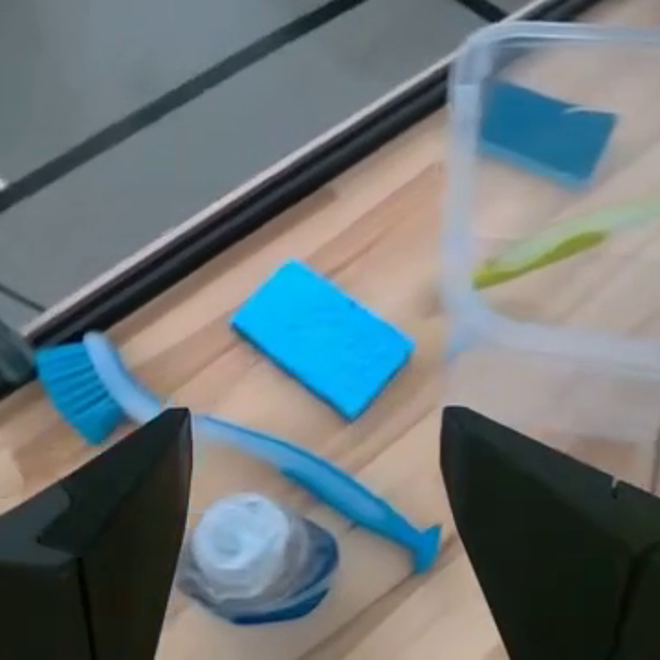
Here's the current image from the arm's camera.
Which is nearer the left edge of the frame, the blue sponge at pixel x=332, y=345 or the blue brush at pixel x=88, y=363?
Answer:
the blue brush
If the wrist turned the camera away from the blue brush at pixel x=88, y=363, would it be turning right or left?
Answer:
right
